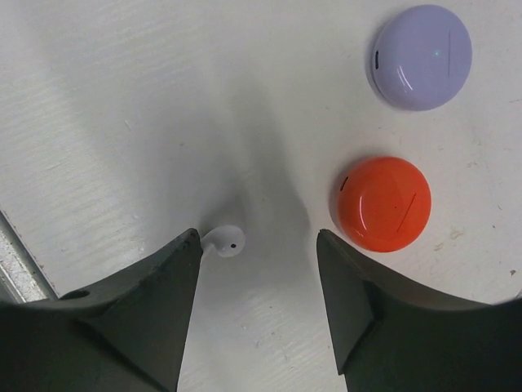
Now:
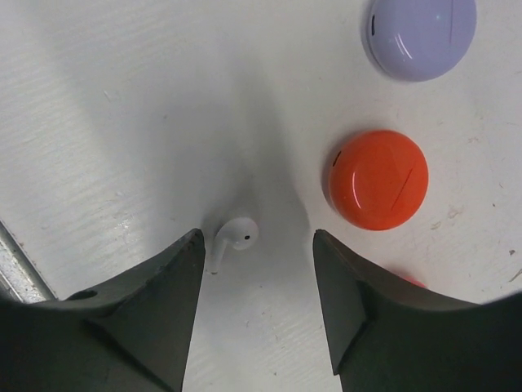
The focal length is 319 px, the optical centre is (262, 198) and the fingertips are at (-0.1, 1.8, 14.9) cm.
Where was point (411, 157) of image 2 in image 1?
[414, 182]
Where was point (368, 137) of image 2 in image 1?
[373, 163]
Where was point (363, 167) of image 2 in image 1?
[369, 192]
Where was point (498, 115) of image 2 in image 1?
[495, 141]
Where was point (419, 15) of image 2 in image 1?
[419, 50]
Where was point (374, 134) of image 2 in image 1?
[379, 160]
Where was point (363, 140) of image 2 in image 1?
[368, 166]
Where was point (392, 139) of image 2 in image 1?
[396, 165]
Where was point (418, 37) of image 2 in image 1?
[418, 70]
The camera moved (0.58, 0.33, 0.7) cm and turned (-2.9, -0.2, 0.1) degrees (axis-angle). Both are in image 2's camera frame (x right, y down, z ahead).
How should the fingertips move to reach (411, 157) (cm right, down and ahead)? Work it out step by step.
Same point in image 1: (414, 182)
Lens distortion: small
With the camera's turn undone = (414, 182) rotated by (2.9, 0.2, -0.1) degrees = (416, 165)
Parallax in y = 165 - 157 = 8 px, too small to triangulate
Depth by eye ≈ 14.9 cm
Right of the camera = (x - centre x) × depth / focal length = (411 - 262) × 14.9 / 319 = 7.0 cm
Down from the camera = (y - centre y) × depth / focal length = (157 - 198) × 14.9 / 319 = -1.9 cm
From the fingertips = (right, down, depth) - fingertips = (7.0, -1.9, 14.9) - (-0.1, 1.8, 14.9) = (7.1, -3.7, 0.0) cm
Is that point where the fingertips would close? no
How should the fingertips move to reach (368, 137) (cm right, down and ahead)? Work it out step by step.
Same point in image 1: (373, 163)
Lens distortion: small
With the camera's turn undone = (373, 163) rotated by (2.9, 0.2, -0.1) degrees = (375, 146)
Parallax in y = 146 - 137 = 9 px, too small to triangulate
Depth by eye ≈ 14.8 cm
Right of the camera = (x - centre x) × depth / focal length = (368 - 262) × 14.8 / 319 = 4.9 cm
Down from the camera = (y - centre y) × depth / focal length = (137 - 198) × 14.8 / 319 = -2.8 cm
From the fingertips = (right, down, depth) - fingertips = (4.9, -2.8, 14.8) - (-0.1, 1.8, 14.9) = (5.0, -4.6, -0.1) cm
Is that point where the fingertips would close? no
